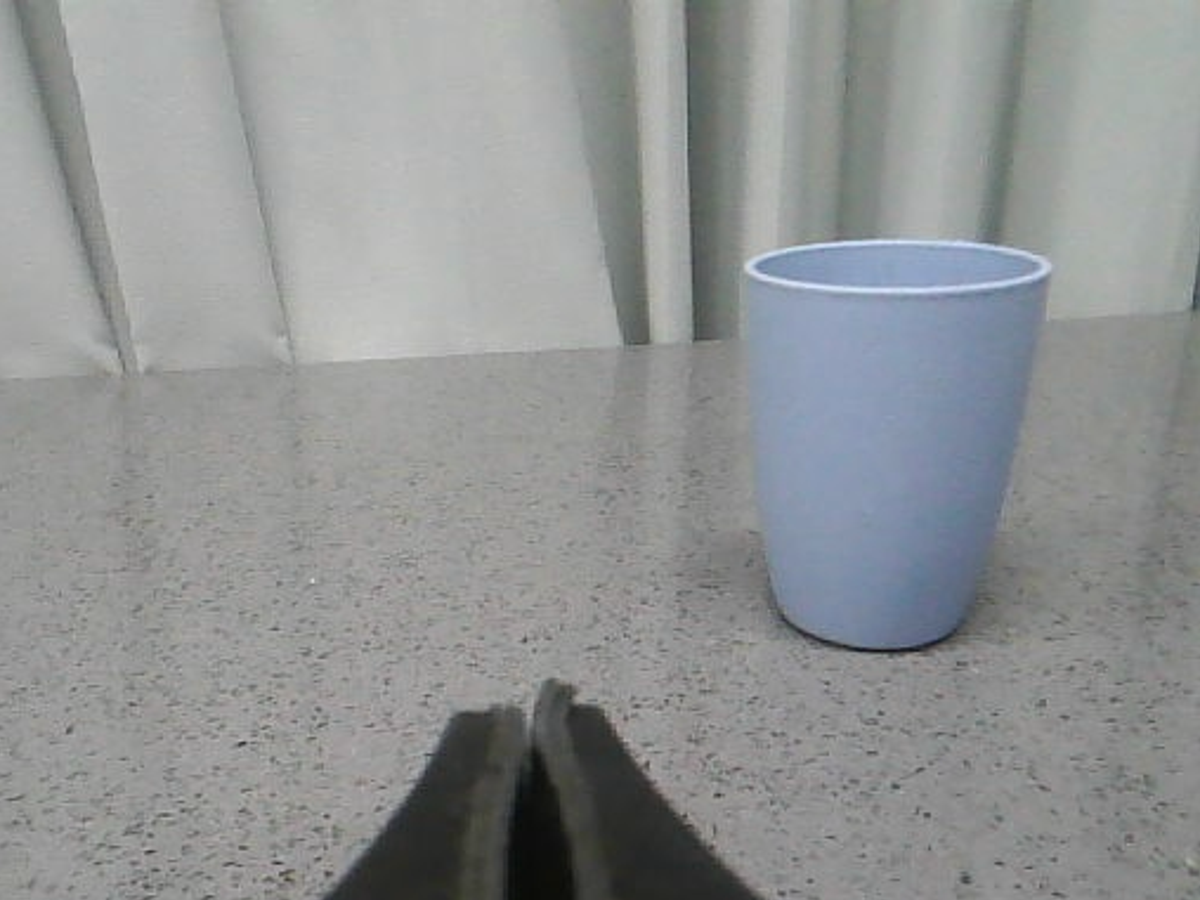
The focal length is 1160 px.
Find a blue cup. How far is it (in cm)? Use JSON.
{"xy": [891, 348], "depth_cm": 28.5}
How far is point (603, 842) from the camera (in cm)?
8.8
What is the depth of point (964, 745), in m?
0.285
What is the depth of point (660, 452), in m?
0.507
